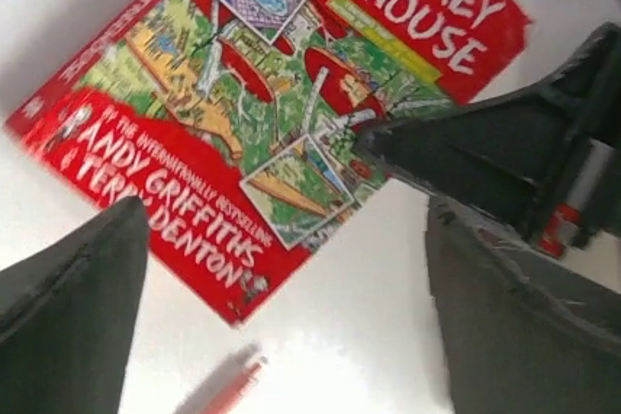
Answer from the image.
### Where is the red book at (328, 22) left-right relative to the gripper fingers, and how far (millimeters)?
right by 18 mm

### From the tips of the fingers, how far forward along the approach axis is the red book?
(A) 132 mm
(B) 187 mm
(A)

